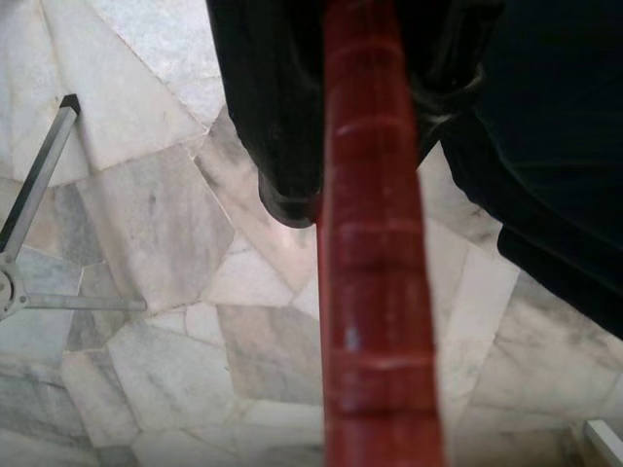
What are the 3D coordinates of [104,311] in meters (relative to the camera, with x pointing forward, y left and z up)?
(0.845, 0.456, -0.159)

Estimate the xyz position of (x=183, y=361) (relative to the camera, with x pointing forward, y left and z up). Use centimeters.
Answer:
(88.3, 29.5, -27.9)

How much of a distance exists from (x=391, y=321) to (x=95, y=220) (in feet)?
2.793

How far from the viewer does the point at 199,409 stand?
0.927 meters

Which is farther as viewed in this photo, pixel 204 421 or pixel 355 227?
pixel 204 421

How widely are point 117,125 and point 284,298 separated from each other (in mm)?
462

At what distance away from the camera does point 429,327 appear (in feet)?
0.168

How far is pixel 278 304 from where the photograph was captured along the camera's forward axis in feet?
2.718

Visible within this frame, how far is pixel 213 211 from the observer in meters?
0.761

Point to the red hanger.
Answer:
[375, 293]

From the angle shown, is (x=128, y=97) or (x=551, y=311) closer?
(x=128, y=97)

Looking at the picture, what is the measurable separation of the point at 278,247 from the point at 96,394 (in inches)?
23.09

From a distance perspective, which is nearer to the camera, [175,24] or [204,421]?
[175,24]

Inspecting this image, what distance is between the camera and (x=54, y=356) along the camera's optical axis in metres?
0.887

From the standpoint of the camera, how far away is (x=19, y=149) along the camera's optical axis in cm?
72.1

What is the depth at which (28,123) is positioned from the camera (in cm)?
70.4

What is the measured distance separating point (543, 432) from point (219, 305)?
2.777ft

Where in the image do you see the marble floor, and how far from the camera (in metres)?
[147, 244], 0.789 metres

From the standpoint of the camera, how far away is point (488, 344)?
865 millimetres
